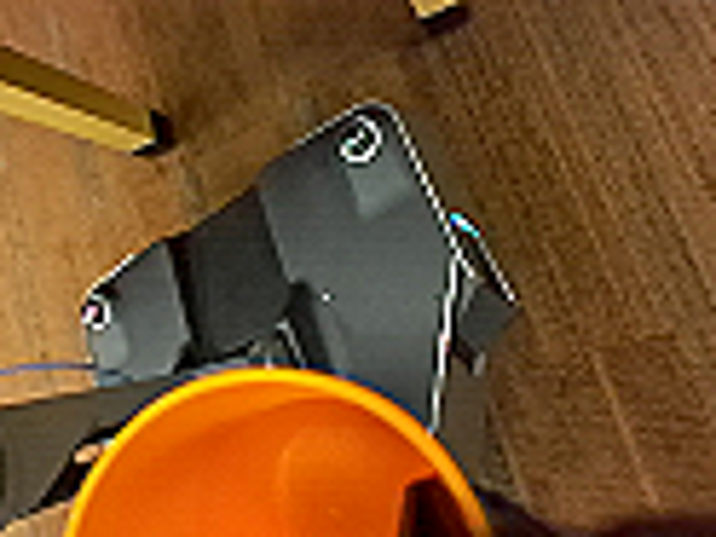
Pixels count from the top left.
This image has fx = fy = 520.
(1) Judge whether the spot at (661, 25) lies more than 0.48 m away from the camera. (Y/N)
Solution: Y
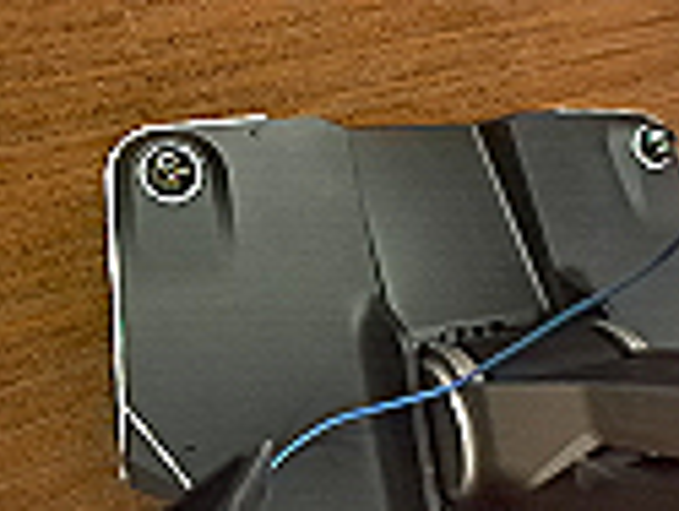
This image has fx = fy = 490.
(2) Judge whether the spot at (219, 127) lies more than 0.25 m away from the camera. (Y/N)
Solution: Y
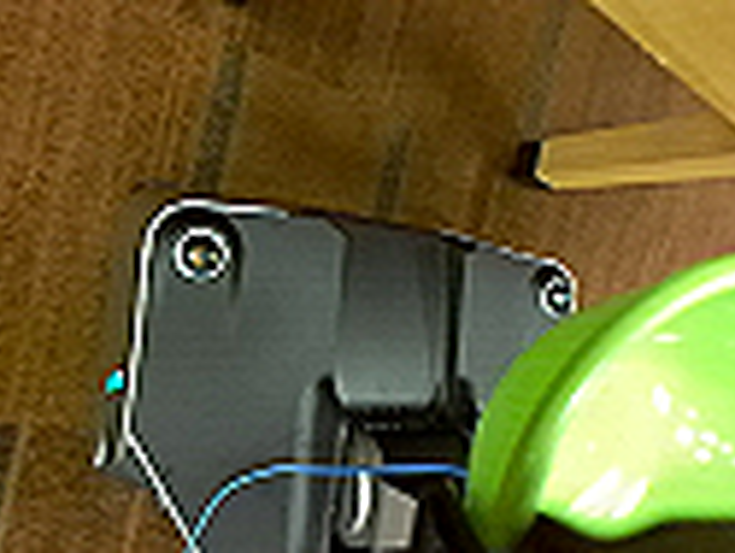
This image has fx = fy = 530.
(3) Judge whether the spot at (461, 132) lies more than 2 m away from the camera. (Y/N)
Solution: N
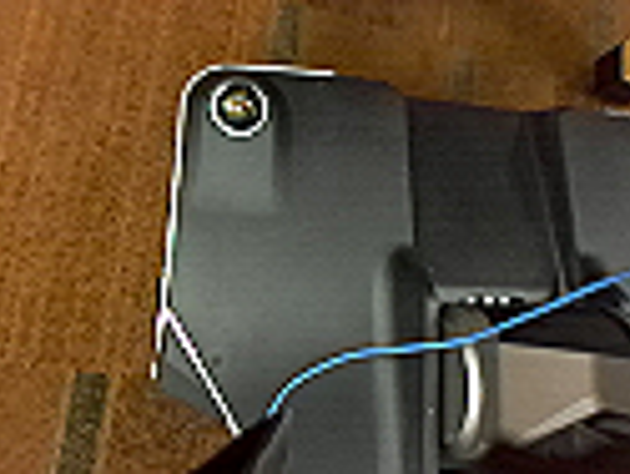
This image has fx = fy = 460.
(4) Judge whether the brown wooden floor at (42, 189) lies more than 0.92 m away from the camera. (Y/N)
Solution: N
